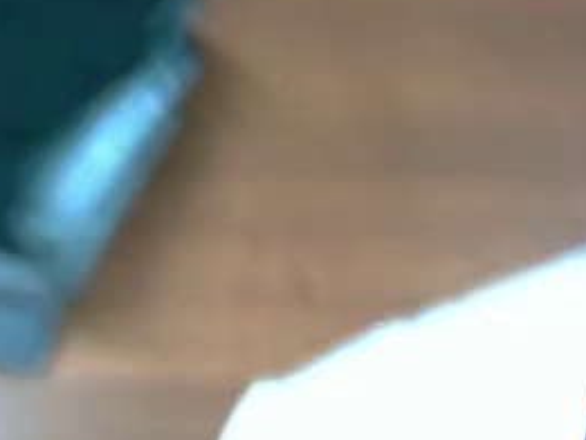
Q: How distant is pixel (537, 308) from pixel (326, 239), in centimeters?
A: 15.1 cm
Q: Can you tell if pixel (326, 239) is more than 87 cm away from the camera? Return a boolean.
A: False
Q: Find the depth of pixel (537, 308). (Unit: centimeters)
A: 51.3 cm
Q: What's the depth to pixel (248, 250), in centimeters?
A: 48.4 cm
